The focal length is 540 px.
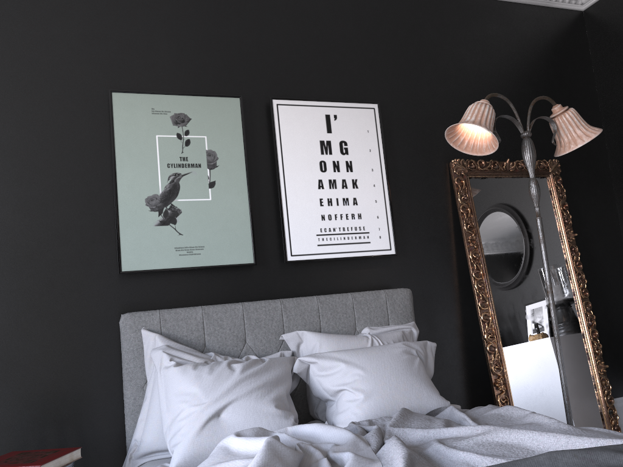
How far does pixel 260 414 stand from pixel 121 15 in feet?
8.18

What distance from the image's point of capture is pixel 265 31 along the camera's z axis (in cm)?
358

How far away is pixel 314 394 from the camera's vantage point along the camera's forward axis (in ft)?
9.20

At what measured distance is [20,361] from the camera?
9.26 feet

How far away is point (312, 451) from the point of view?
5.97ft

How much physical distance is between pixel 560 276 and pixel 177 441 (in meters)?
2.99

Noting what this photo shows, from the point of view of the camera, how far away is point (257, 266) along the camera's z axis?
3324mm

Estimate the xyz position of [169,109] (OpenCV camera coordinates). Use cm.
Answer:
(-85, -81, 324)

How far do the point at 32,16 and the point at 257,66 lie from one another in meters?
1.33

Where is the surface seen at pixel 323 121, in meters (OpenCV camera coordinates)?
(0.08, -0.81, 3.57)

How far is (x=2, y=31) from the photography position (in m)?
3.03

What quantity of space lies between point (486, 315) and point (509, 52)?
213 centimetres

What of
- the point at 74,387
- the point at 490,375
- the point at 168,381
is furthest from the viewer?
the point at 490,375

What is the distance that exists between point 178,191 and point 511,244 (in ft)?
7.75

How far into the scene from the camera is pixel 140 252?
3.06 m

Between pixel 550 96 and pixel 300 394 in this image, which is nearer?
pixel 300 394

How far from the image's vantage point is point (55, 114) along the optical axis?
10.0 feet

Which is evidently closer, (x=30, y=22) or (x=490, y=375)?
(x=30, y=22)

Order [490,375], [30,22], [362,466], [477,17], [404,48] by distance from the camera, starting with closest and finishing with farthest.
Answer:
1. [362,466]
2. [30,22]
3. [490,375]
4. [404,48]
5. [477,17]

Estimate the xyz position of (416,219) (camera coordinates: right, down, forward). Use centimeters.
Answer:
(73, -17, 376)

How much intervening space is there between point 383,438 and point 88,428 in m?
1.71

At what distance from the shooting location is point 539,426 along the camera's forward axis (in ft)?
6.65

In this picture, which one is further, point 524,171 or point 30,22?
point 524,171
